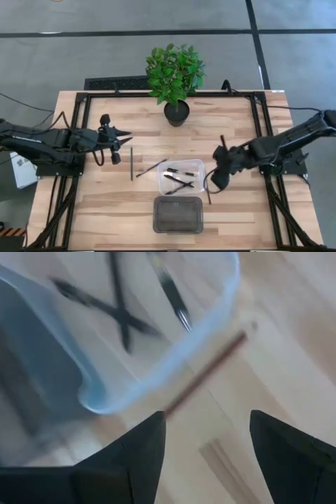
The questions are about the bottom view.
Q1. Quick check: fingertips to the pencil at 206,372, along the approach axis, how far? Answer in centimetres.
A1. Roughly 10.7 centimetres ahead of the tips.

